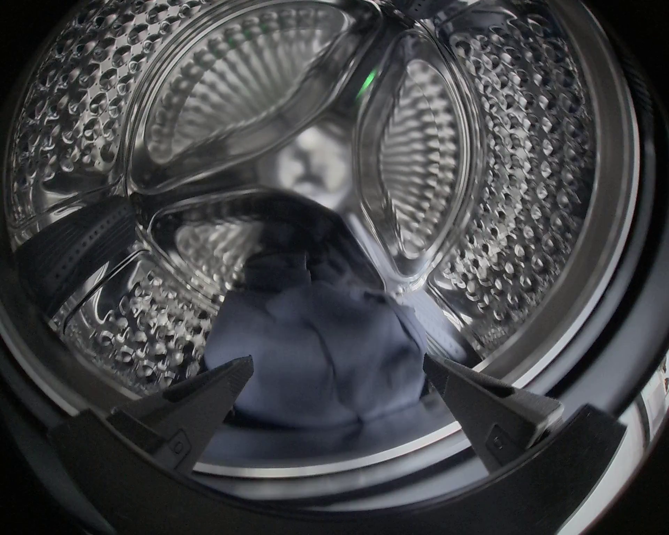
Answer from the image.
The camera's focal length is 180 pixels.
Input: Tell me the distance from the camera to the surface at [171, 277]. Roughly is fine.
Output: about 20 centimeters
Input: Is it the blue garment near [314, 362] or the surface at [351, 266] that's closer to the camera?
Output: the blue garment near [314, 362]
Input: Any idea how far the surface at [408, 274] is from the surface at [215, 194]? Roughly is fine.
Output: about 31 centimeters
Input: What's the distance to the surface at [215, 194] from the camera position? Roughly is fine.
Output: about 18 centimeters
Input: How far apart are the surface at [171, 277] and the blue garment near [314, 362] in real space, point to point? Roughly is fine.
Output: about 24 centimeters
